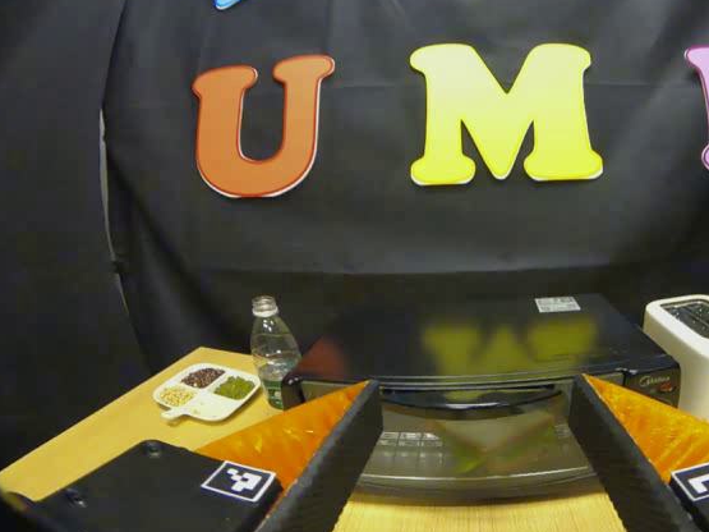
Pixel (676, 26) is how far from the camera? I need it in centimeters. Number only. 49.6
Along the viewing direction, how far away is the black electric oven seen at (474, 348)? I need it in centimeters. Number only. 35.7
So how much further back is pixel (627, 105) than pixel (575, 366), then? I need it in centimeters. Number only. 29.9
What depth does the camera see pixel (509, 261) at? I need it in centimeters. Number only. 68.3
